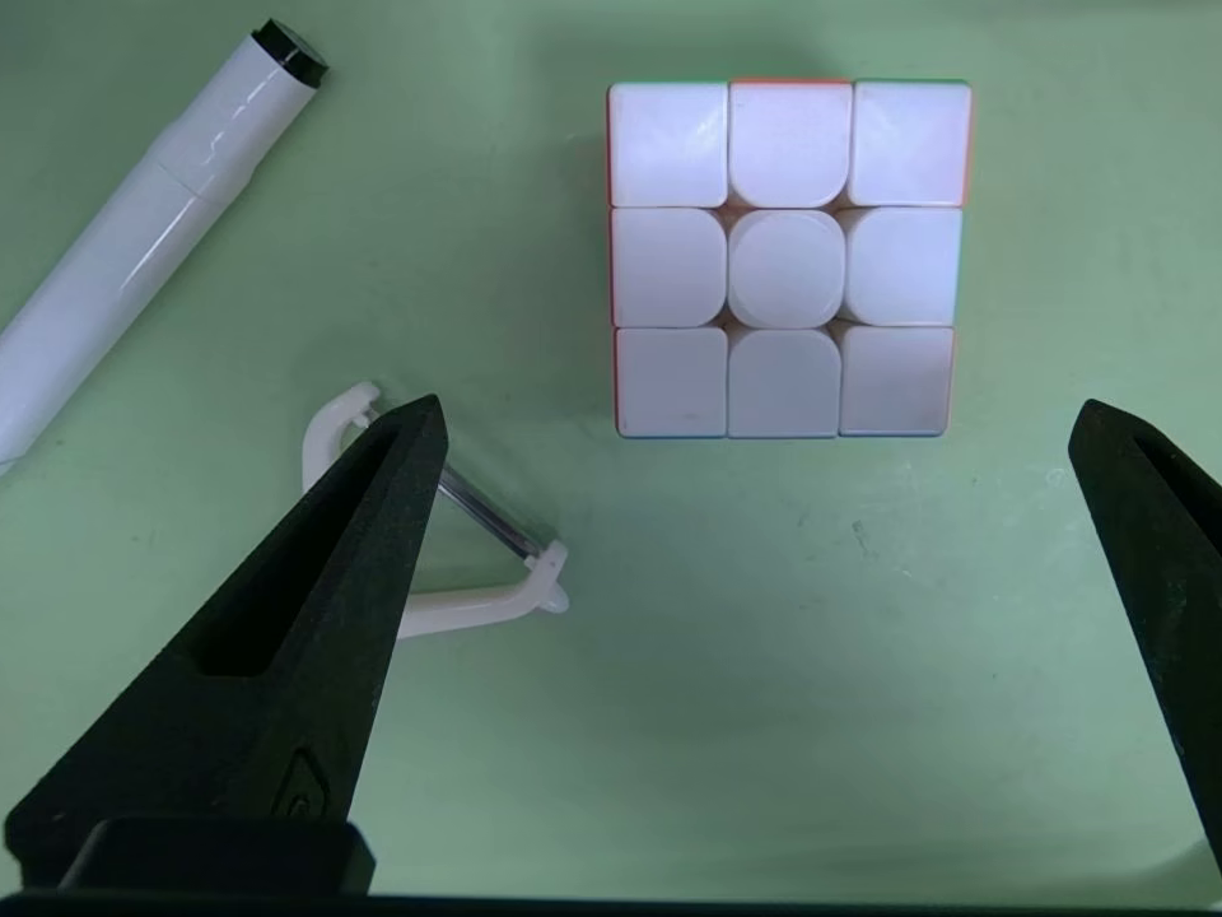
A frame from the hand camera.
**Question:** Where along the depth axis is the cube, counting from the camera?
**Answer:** The depth is 0.134 m.

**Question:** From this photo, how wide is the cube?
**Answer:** Somewhere near 0.019 m.

